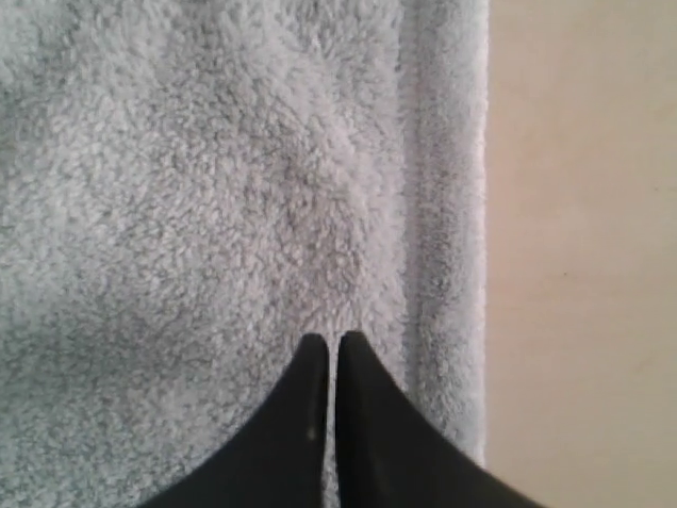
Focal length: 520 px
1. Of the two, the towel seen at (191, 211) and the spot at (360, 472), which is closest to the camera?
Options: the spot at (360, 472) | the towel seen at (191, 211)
the spot at (360, 472)
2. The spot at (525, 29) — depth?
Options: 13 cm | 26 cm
13 cm
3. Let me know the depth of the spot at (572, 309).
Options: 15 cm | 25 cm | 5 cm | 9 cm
15 cm
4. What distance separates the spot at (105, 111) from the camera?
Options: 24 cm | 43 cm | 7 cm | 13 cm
13 cm
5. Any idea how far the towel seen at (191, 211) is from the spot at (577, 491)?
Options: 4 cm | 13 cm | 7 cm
13 cm
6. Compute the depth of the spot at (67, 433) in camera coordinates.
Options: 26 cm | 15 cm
15 cm
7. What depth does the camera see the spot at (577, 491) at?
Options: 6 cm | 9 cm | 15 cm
15 cm
